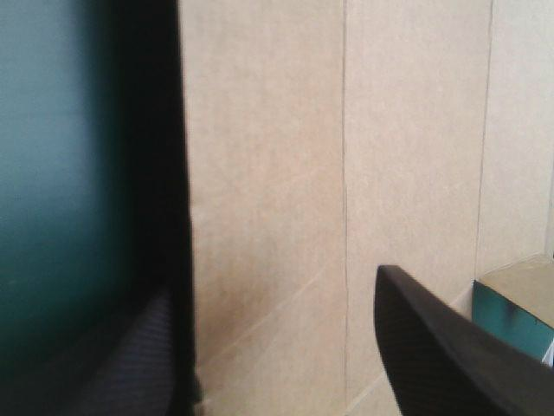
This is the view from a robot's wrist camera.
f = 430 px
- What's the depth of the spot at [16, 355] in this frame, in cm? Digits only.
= 9.9
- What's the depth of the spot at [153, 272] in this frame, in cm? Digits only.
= 12.0
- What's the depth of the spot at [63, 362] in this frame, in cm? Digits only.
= 7.5
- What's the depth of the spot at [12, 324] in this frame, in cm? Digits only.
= 9.8
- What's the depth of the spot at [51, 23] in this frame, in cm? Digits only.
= 9.7
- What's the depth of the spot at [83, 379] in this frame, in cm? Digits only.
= 7.0
